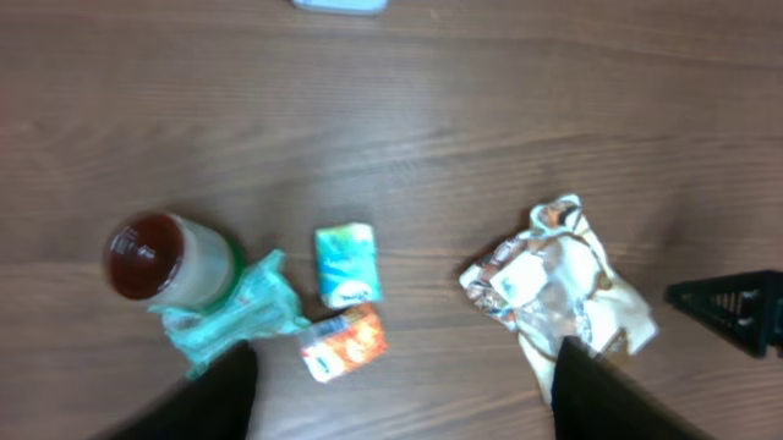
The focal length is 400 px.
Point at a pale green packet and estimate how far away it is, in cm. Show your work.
Pixel: (259, 313)
Endpoints: (172, 343), (291, 288)
Size in the image = √((291 - 172)² + (343 - 288)²) = 131 px
Physical size ≈ 10.9 cm
Distance from the camera = focal length · physical size / size in the image = 400 · 10.9 / 131 = 33.3 cm
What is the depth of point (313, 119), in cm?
37.8
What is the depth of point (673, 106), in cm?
45.1
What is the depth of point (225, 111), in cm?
36.3
